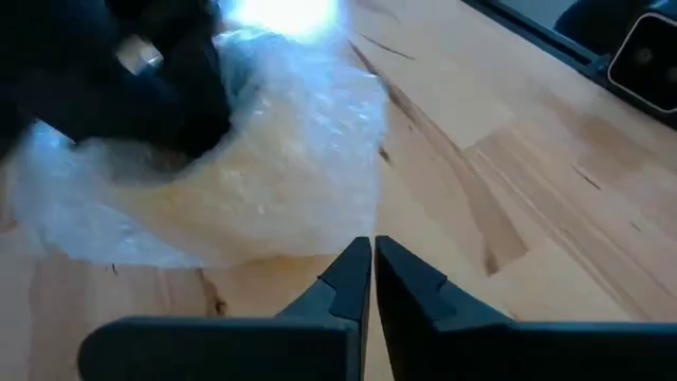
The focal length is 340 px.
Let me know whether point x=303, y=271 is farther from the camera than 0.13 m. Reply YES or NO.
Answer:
YES.
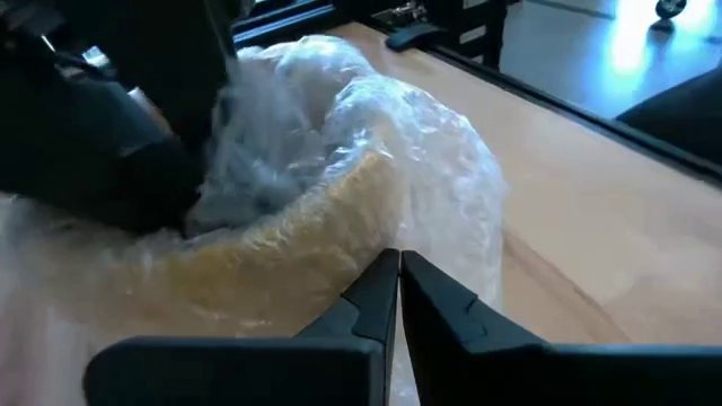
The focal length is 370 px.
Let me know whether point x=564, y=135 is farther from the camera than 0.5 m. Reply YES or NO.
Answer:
NO.
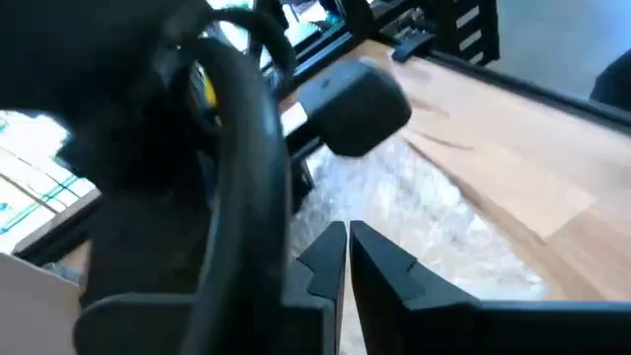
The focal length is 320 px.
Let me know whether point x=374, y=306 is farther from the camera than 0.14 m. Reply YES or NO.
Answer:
NO.
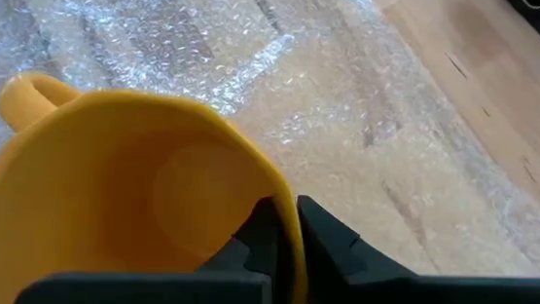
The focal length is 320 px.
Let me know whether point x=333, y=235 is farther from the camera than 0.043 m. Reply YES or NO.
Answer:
YES.
